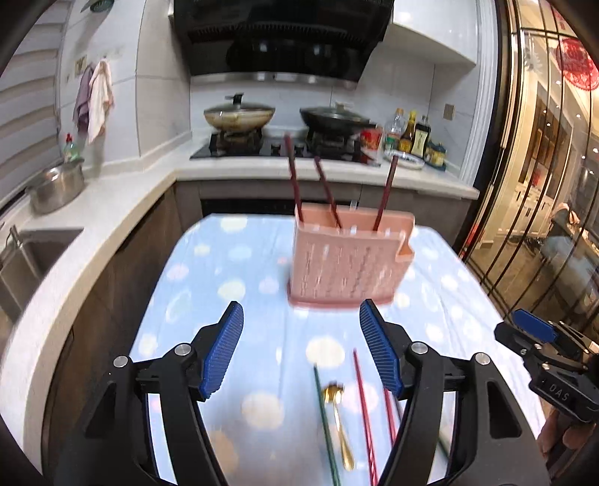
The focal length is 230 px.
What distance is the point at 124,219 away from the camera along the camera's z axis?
40.7cm

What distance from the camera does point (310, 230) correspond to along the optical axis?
27.2 centimetres

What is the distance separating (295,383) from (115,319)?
16.55 inches

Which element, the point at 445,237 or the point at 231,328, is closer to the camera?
the point at 231,328

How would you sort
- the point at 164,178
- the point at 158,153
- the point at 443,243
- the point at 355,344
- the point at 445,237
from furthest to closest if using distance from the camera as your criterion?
the point at 445,237 > the point at 158,153 > the point at 164,178 > the point at 443,243 > the point at 355,344

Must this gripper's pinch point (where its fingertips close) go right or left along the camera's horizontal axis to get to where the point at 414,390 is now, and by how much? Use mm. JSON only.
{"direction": "right", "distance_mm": 36}

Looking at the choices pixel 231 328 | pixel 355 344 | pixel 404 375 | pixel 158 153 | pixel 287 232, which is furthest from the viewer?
pixel 158 153

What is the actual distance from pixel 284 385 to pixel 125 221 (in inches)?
18.59

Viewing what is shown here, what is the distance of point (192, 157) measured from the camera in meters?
0.761

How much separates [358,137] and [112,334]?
1.333m

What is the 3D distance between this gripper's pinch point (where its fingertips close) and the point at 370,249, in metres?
0.185

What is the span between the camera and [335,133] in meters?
0.908

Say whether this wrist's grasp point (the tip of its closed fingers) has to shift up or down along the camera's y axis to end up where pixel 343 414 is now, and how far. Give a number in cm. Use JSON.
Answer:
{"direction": "down", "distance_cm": 17.3}

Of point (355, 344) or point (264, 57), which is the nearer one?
point (355, 344)

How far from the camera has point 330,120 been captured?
2.737 feet

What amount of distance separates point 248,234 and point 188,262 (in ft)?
0.462

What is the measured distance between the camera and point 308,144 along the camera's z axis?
1.000 metres

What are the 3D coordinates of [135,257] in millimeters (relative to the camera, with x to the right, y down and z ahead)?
(-414, 38, 472)

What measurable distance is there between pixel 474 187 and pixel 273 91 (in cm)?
116.5

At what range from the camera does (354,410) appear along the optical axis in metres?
0.221

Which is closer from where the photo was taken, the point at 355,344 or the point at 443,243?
the point at 355,344

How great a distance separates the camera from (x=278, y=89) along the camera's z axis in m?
1.039

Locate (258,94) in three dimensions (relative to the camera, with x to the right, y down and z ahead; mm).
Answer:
(-223, -799, 1042)

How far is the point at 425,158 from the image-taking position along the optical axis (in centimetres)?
108.0

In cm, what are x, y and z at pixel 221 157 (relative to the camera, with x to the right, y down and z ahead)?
(-29.4, -32.0, 78.6)

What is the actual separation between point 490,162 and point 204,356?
4.213 feet

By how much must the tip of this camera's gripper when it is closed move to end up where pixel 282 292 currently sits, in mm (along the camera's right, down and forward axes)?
(-28, 47, 244)
